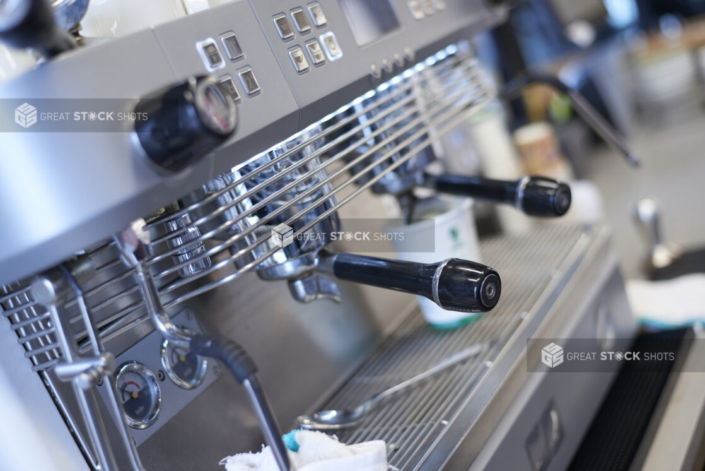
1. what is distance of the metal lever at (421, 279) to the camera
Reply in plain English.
From where the picture was taken, the metal lever at (421, 279) is about 0.617 m away.
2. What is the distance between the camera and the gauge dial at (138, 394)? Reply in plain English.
The gauge dial at (138, 394) appears at a camera distance of 0.659 m.
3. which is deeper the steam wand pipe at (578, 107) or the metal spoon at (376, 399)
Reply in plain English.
Seen from the camera, of the steam wand pipe at (578, 107) and the metal spoon at (376, 399) the further one is the steam wand pipe.
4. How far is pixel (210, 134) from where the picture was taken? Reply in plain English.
In camera coordinates, pixel (210, 134) has a depth of 0.514 m.
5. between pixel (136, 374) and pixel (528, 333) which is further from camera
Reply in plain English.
Between pixel (136, 374) and pixel (528, 333), the greater distance from the camera belongs to pixel (528, 333).
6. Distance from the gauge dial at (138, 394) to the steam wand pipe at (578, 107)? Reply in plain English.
Going straight from the steam wand pipe at (578, 107) to the gauge dial at (138, 394) covers 0.483 m.
